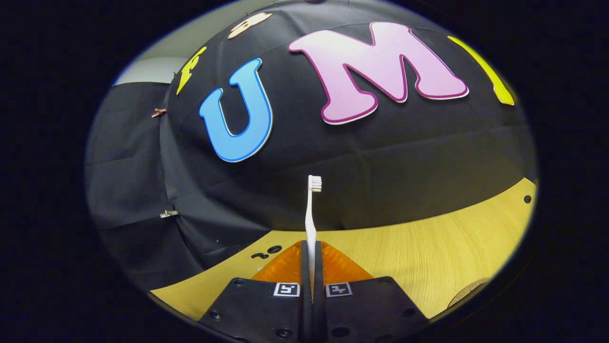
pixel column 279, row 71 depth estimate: 29.3 cm.
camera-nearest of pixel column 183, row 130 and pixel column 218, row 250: Pixel column 183, row 130.
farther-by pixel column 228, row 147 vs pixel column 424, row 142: 18.3 cm.
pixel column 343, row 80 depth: 25.4 cm.
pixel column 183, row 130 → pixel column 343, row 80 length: 62.3 cm.
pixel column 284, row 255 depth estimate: 10.9 cm.
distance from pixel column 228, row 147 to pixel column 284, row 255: 42.3 cm.
